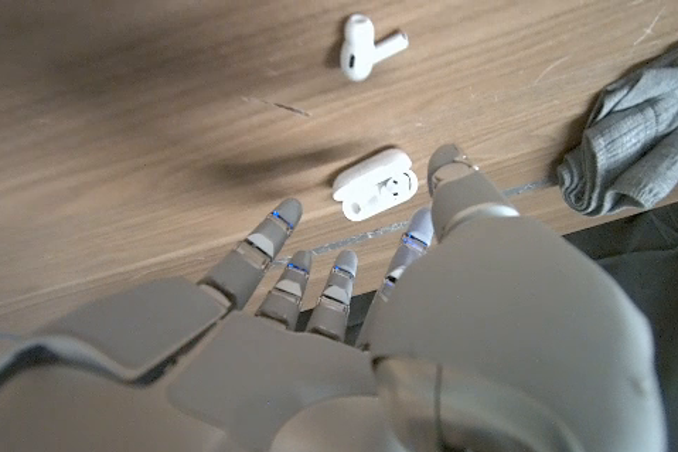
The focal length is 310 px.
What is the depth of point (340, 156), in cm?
22.0
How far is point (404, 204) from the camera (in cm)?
30.7
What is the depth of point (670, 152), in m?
0.24
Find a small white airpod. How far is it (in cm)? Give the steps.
Position in the image: (377, 184)
Edges: (341, 201), (411, 167)
Span in pixels = √((411 - 341)² + (201 - 167)²) = 78 px
Physical span ≈ 5.8 cm
Distance = focal length · physical span / span in pixels = 310 · 5.8 / 78 = 23.1 cm
